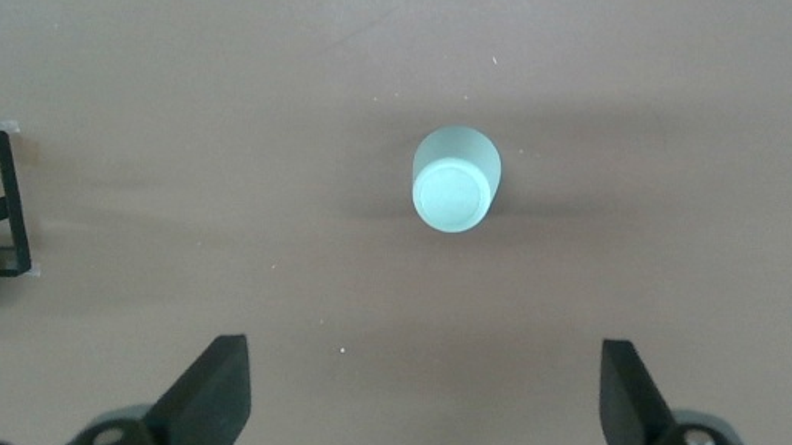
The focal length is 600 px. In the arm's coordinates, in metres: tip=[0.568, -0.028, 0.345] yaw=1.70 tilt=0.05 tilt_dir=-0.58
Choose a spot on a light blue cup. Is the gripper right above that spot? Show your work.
Light blue cup: pixel (458, 163)
Going straight down, the gripper lands at: (465, 160)
Offset right in the image ≈ -0.004 m
Offset up in the image ≈ -0.002 m
Image right, in the arm's axes = (cos(yaw), sin(yaw)) = (cos(1.70), sin(1.70)) = (-0.129, 0.992)
Image up, in the arm's axes = (-sin(yaw), cos(yaw)) = (-0.992, -0.129)
Move = offset right * image right + offset up * image up = -0.004 * (-0.129, 0.992) + (-0.002) * (-0.992, -0.129) = (0.003, -0.004) m
New position = tip + move = (0.568, -0.028) + (0.003, -0.004) = (0.571, -0.032) m
Distance to move = sqrt(0.003^2 + (-0.004)^2) = 0.005 m
Lined up (within 0.02 m)? 0.005 < 0.02, so yes
